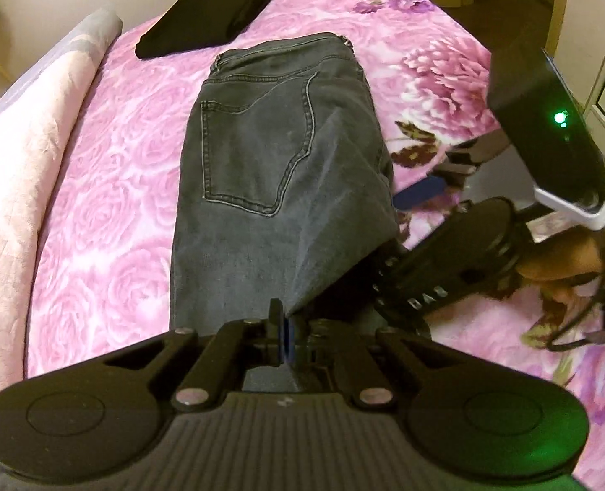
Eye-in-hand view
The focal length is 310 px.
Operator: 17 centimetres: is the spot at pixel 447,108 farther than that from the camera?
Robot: Yes
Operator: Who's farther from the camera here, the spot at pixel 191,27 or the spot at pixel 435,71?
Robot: The spot at pixel 191,27
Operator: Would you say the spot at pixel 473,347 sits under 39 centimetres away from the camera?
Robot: Yes
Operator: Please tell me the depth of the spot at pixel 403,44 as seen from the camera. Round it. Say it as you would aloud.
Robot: Thirty-seven centimetres
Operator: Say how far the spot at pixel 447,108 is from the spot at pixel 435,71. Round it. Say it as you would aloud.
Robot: Seven centimetres
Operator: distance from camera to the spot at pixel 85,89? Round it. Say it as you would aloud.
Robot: Fifty-four centimetres
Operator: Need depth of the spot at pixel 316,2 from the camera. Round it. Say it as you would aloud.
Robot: Forty-eight centimetres
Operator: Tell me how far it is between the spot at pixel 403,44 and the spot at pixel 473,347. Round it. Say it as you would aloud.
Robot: Forty-one centimetres
